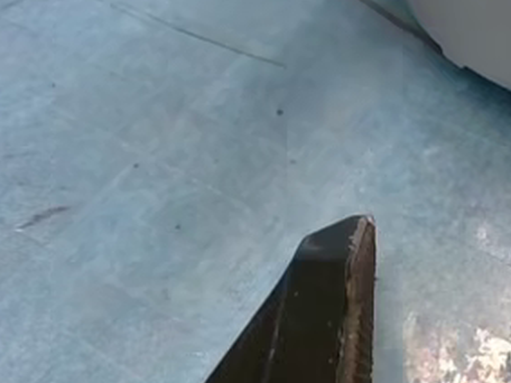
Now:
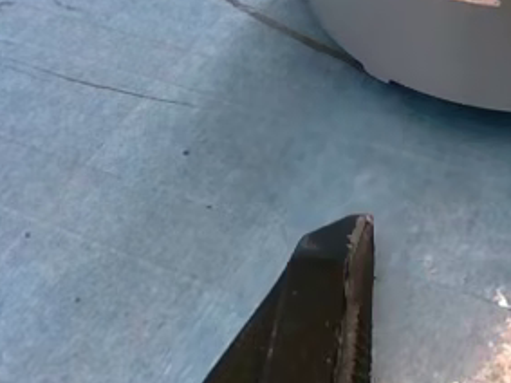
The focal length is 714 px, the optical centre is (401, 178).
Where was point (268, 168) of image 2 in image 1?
[348, 132]
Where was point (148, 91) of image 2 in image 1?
[247, 48]
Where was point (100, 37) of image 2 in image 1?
out of view
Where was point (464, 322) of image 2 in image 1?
[508, 290]
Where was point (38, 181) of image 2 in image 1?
[148, 118]
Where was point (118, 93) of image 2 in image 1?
[220, 46]
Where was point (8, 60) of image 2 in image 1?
[124, 4]
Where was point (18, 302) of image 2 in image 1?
[128, 222]
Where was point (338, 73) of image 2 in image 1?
[418, 52]
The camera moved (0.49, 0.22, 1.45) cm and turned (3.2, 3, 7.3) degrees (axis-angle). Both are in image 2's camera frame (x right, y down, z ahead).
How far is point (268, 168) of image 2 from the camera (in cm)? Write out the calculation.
Same point in image 1: (348, 132)
Lens distortion: small
Without the rotation = (348, 132) rotated by (-3.2, -3, -7.3) degrees = (308, 181)
Parallax in x = 308 - 268 = 40 px
Pixels from centre = 308 - 401 = -93 px
Depth = (focal length · move right - pixels from centre · move ahead) / parallax = (714 · 0.49 - (-93) · 1.45) / 40 = (349.86 - (-134.85)) / 40 = 484.71 / 40 = 12.1 cm
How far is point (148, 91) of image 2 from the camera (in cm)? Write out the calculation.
Same point in image 1: (247, 48)
Lens distortion: small
Without the rotation = (247, 48) rotated by (-3.2, -3, -7.3) degrees = (196, 110)
Parallax in x = 196 - 148 = 48 px
Pixels from centre = 196 - 401 = -205 px
Depth = (focal length · move right - pixels from centre · move ahead) / parallax = (714 · 0.49 - (-205) · 1.45) / 48 = (349.86 - (-297.25)) / 48 = 647.11 / 48 = 13.5 cm
